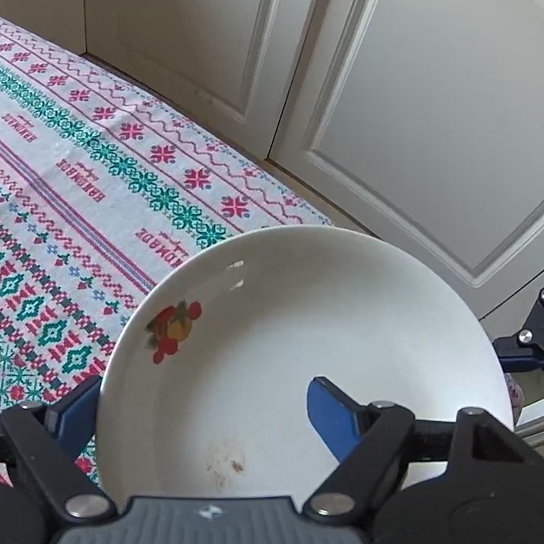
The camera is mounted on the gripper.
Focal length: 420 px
range to the white bowl at (287,306): 18.1 cm.
the fruit motif actual length: 2.6 cm.
